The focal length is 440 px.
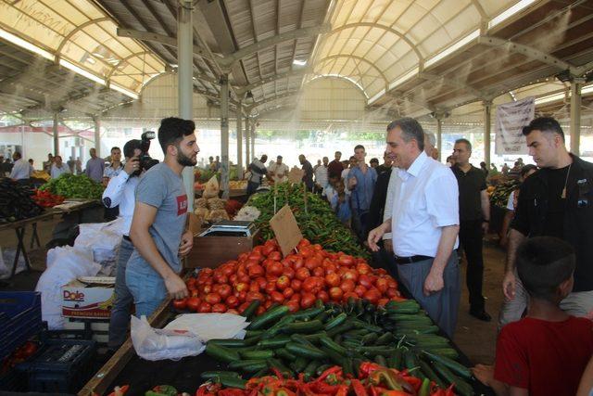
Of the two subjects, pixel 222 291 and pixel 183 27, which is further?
pixel 183 27

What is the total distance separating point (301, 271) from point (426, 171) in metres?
1.12

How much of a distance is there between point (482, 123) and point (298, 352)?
28.7 metres

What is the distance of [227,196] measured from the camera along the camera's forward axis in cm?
1166

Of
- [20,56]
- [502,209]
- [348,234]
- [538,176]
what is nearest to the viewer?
[538,176]

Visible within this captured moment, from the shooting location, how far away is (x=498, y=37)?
11133 mm

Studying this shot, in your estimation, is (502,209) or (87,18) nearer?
(502,209)

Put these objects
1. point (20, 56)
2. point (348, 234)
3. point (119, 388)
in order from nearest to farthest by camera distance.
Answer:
point (119, 388)
point (348, 234)
point (20, 56)

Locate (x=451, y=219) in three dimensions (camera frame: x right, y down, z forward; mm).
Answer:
(940, 129, 2658)

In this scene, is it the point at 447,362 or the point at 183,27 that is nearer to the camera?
the point at 447,362

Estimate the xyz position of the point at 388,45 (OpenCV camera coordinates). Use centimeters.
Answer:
(467, -770, 2225)

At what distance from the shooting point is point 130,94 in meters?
23.4

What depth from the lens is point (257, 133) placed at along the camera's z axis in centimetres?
3453

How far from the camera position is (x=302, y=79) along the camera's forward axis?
21859mm

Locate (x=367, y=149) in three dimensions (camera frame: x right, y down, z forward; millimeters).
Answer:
(5213, -3543, 32281)

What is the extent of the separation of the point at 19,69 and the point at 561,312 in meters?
17.4

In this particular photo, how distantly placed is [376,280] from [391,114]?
2661cm

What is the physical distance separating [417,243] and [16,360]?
264 cm

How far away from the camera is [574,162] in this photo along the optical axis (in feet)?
8.97

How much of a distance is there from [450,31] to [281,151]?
18845mm

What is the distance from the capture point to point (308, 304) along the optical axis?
2.82 m

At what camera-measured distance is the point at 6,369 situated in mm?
2682

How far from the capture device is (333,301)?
2.93m
